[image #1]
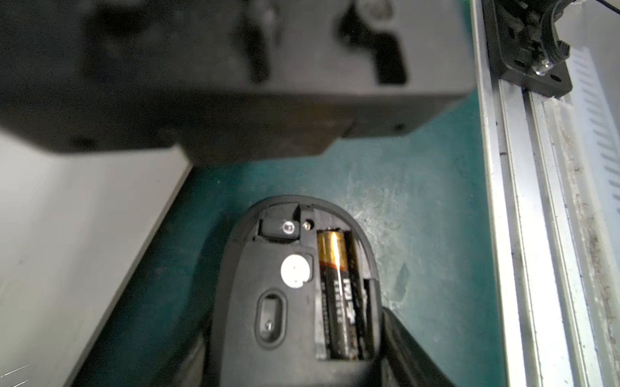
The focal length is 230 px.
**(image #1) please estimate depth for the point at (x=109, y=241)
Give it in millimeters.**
Around 88 millimetres.

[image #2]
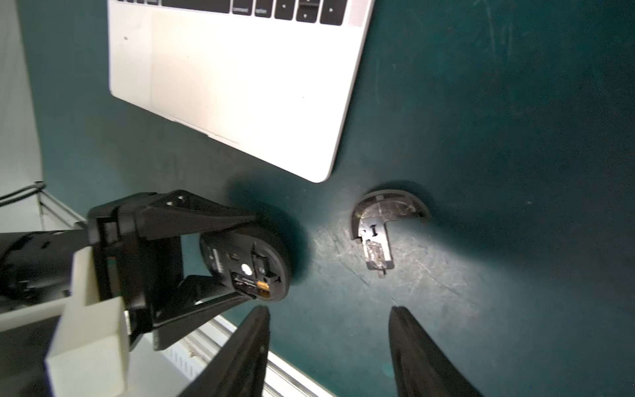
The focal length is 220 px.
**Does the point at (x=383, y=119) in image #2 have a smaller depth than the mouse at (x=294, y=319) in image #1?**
Nope.

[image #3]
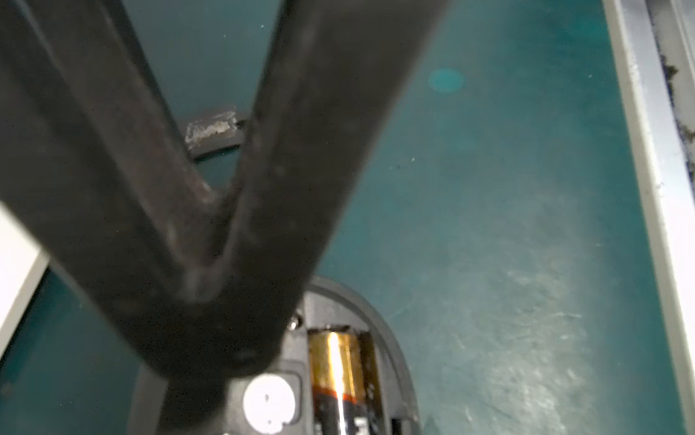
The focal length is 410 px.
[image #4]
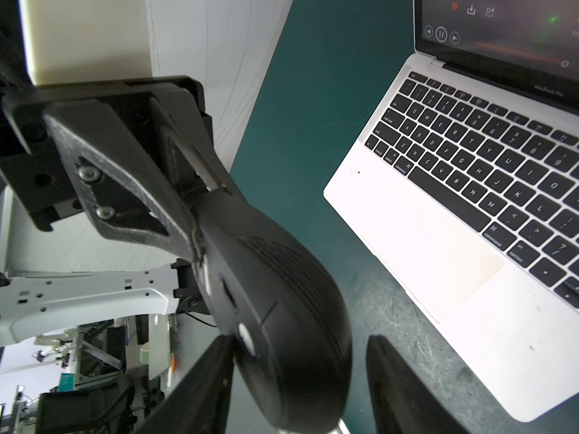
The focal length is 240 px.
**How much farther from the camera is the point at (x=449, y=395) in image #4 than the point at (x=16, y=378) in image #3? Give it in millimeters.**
138 millimetres.

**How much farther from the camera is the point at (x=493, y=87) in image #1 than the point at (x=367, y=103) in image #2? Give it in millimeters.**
47 millimetres.

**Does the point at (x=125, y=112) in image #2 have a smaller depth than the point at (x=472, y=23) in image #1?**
Nope.

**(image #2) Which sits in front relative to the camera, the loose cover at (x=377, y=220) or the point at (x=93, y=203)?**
The loose cover at (x=377, y=220).

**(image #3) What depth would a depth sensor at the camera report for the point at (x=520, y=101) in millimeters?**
Around 154 millimetres.

